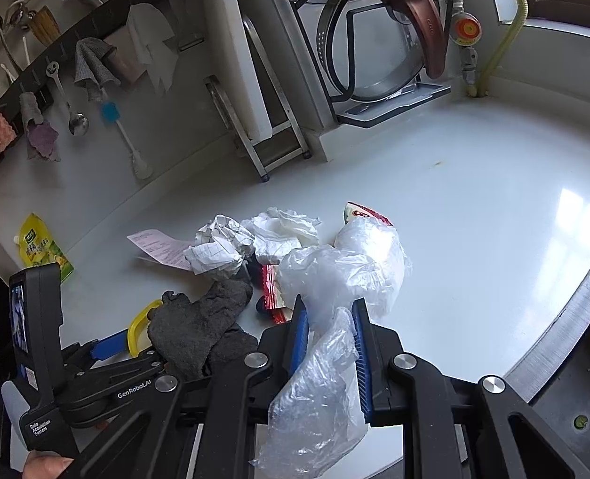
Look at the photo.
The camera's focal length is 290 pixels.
Input: Point to a wall. If it isn't there, say "NOT_FOUND".
Output: column 178, row 111
